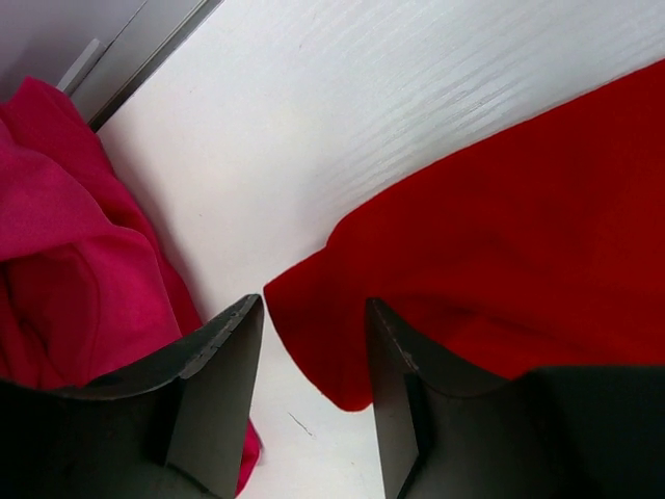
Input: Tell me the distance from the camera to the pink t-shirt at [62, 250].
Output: about 0.187 metres
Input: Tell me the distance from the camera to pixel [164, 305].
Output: about 0.197 metres
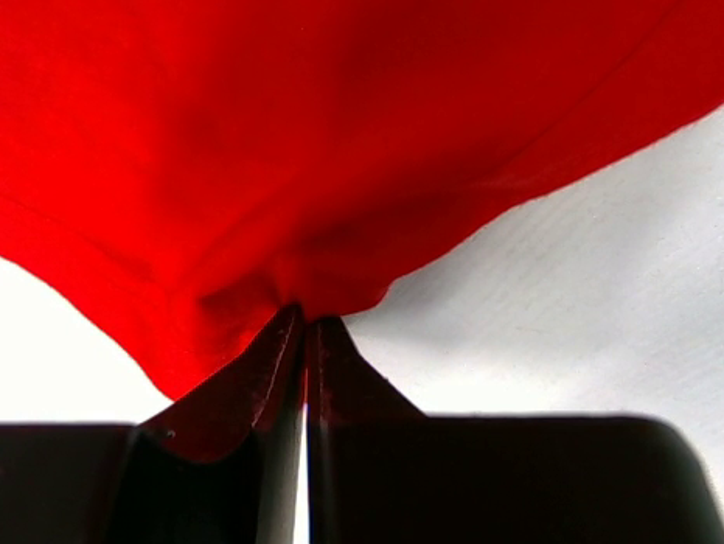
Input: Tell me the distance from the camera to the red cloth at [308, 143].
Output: about 0.110 metres
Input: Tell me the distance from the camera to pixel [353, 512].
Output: about 0.032 metres
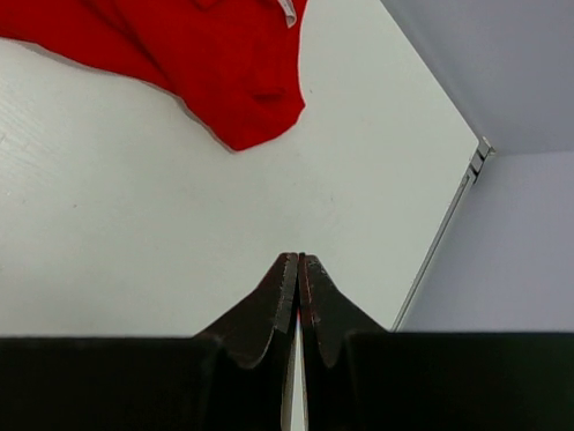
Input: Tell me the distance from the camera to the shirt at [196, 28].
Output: about 0.408 metres
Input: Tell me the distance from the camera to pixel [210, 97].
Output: about 0.421 metres
